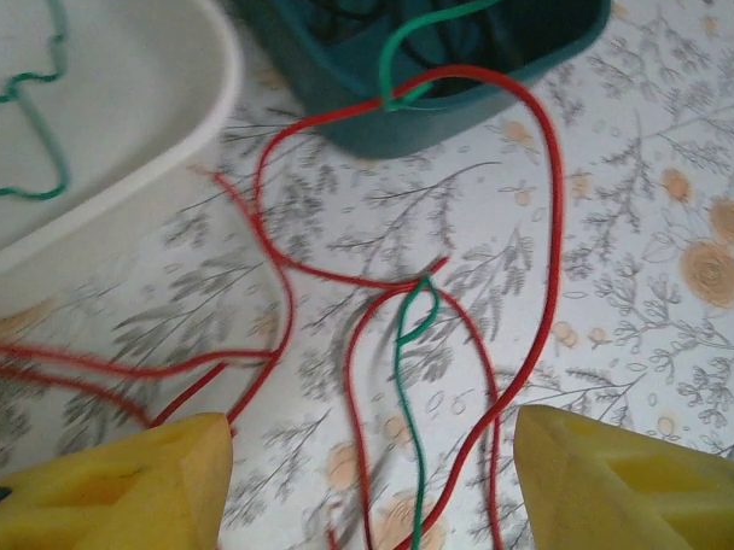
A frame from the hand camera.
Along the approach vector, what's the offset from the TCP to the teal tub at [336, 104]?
The remaining forward travel before the fingers are even with the teal tub at [336, 104] is 136 millimetres.
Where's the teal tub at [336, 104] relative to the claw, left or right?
The lateral correction needed for the teal tub at [336, 104] is to the left.
